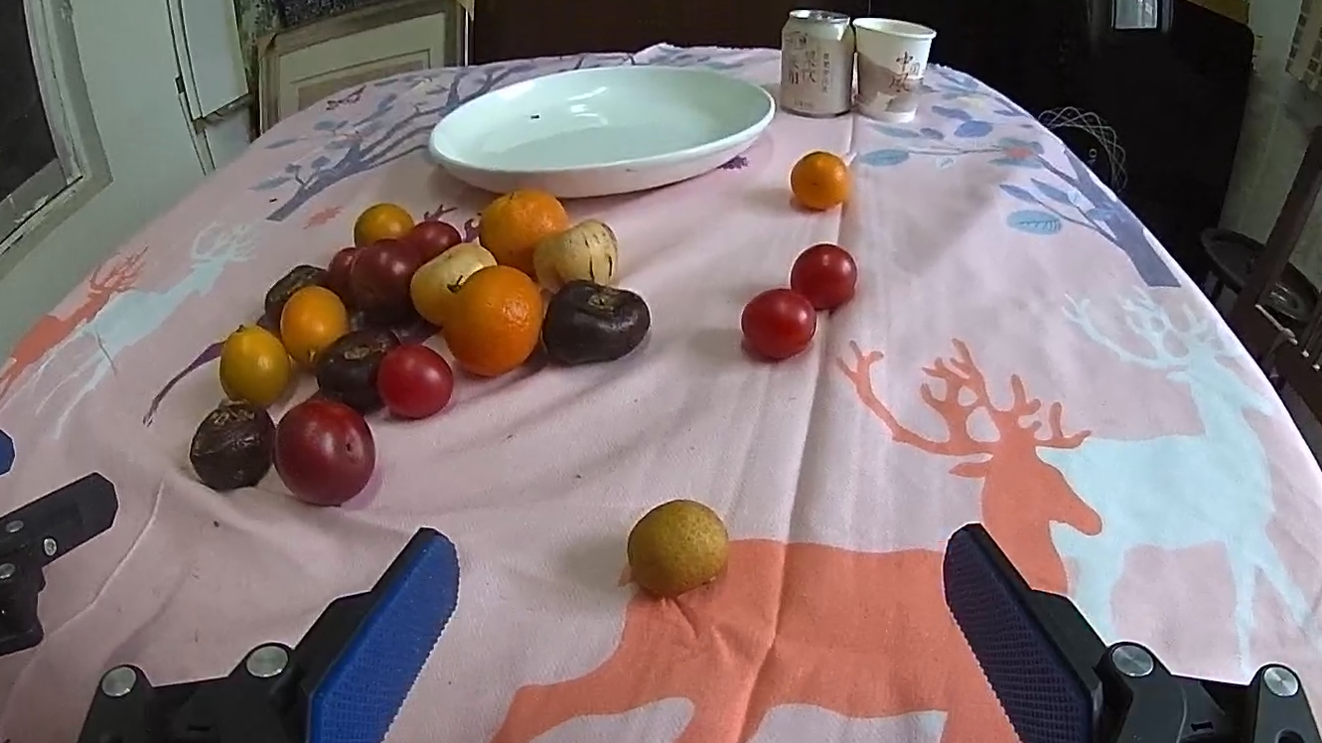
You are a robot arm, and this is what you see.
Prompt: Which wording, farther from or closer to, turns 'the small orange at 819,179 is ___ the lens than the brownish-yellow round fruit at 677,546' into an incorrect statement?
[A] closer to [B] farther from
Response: A

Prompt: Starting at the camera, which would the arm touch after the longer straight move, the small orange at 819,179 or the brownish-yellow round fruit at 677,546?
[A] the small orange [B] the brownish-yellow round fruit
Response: A

